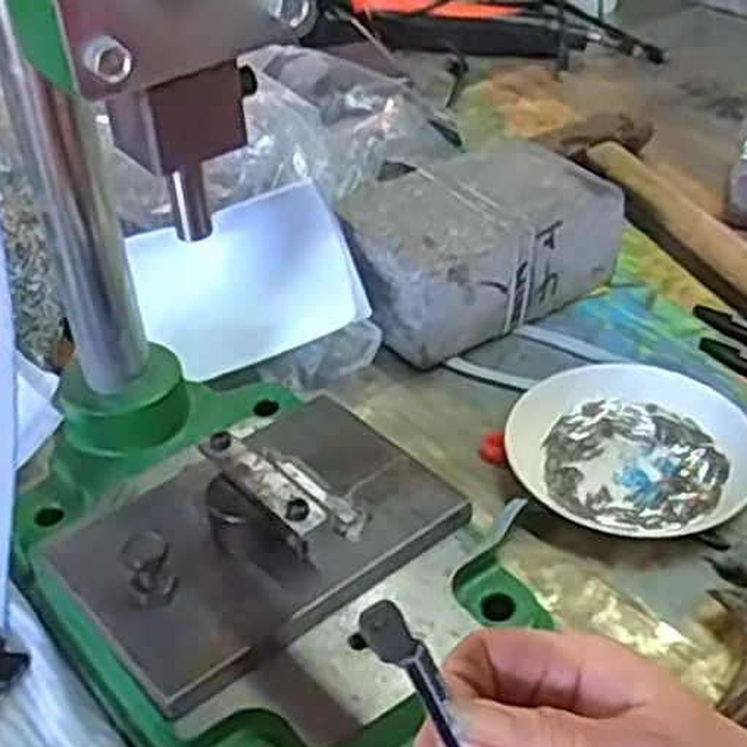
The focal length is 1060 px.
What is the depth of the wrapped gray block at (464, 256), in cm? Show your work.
Edges: (365, 288), (623, 200)
Physical size ≈ 16.2 cm
Size in pixels = √((623 - 365)² + (288 - 200)²) = 273 px
Depth = focal length · physical size / size in pixels = 1060 · 16.2 / 273 = 62.9 cm
